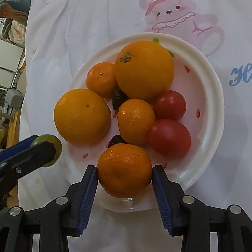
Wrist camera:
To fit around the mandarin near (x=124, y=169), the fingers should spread 1.5 inches.
